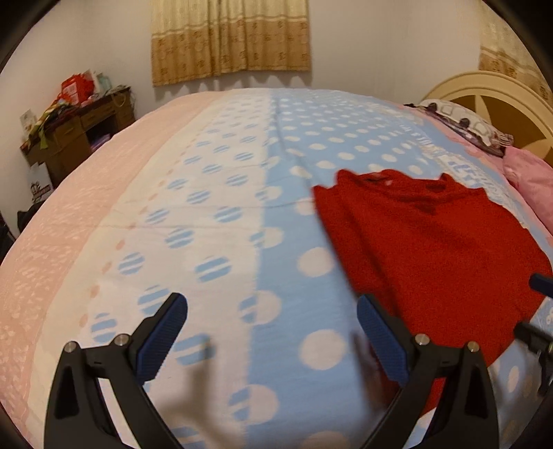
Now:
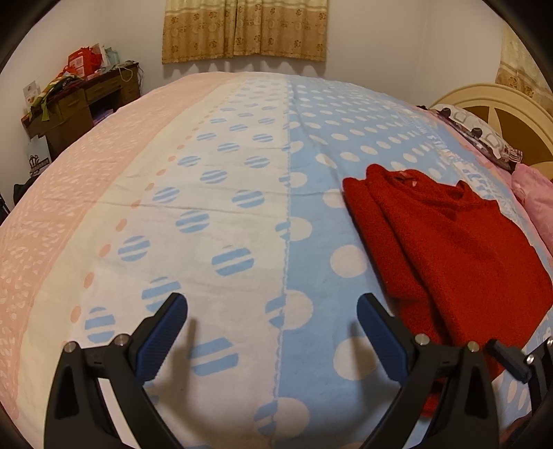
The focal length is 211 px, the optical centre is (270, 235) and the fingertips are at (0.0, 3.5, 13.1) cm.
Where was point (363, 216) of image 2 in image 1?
[330, 220]
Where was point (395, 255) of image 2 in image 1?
[359, 253]
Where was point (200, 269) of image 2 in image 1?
[186, 277]
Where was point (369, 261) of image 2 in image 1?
[336, 261]
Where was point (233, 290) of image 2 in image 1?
[212, 293]
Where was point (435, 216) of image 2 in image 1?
[409, 212]
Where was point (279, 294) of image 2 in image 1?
[251, 295]
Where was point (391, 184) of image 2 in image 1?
[362, 186]
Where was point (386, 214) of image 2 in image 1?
[353, 216]
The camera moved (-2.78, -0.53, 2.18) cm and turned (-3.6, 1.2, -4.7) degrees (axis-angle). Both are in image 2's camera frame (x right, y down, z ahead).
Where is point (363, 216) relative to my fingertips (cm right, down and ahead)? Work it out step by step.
Match in image 1: (330, 220)
Lens distortion: too large to triangulate
Depth ≈ 17.1 cm
Right of the camera ≈ 8.1 cm
Down from the camera ≈ -1.6 cm
Offset = (right, down, depth) − fingertips = (8.1, -1.6, 17.1) − (0.0, 3.5, 13.1) = (8.1, -5.1, 4.0) cm
Between the fingers? no
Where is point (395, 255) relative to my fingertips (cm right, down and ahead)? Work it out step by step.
Match in image 1: (359, 253)
Lens distortion: too large to triangulate
Depth ≈ 14.0 cm
Right of the camera ≈ 9.5 cm
Down from the camera ≈ 1.5 cm
Offset = (right, down, depth) − fingertips = (9.5, 1.5, 14.0) − (0.0, 3.5, 13.1) = (9.5, -2.0, 0.9) cm
Between the fingers? no
